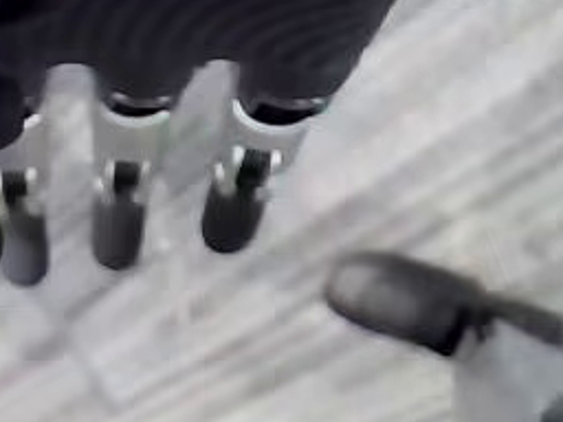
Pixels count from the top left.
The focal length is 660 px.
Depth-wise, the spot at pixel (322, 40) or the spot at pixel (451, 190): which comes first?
spot at pixel (322, 40)

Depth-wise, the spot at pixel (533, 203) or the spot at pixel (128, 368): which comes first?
spot at pixel (533, 203)

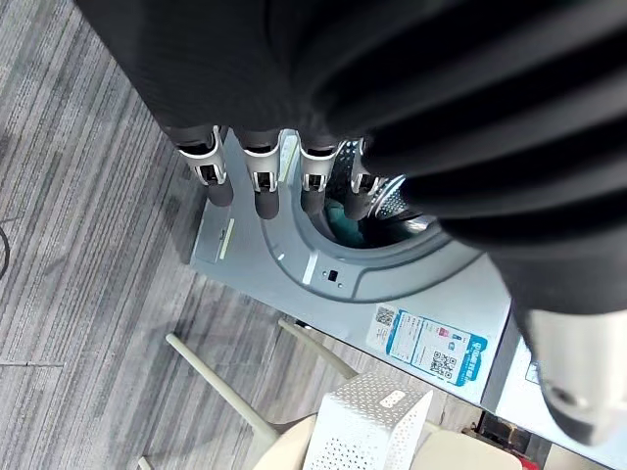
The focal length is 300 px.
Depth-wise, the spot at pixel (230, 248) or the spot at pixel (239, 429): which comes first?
spot at pixel (230, 248)

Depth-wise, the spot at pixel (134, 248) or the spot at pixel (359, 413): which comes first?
spot at pixel (359, 413)

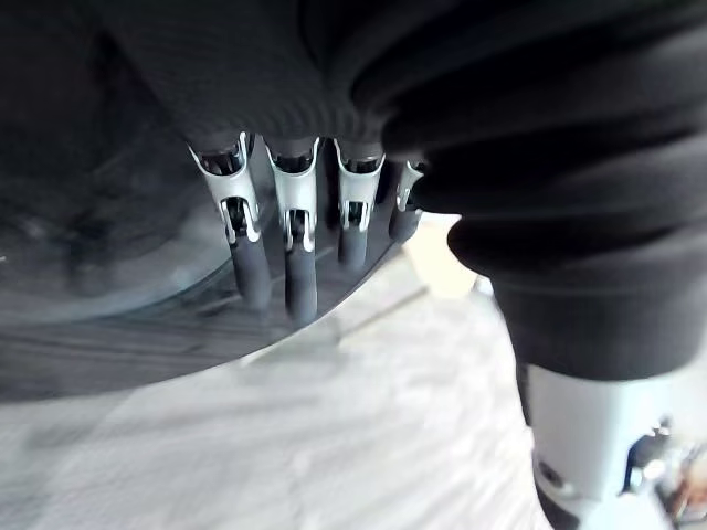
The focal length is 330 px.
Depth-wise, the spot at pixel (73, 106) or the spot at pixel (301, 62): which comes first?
spot at pixel (301, 62)

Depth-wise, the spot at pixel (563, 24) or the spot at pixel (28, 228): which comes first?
spot at pixel (563, 24)

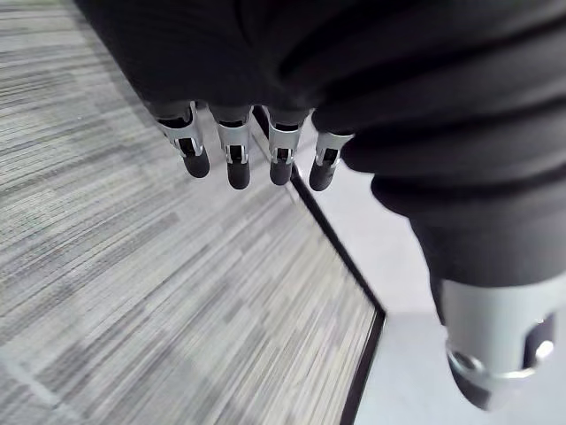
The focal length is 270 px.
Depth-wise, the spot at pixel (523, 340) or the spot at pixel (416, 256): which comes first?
spot at pixel (523, 340)

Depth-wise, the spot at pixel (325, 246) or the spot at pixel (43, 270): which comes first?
spot at pixel (43, 270)

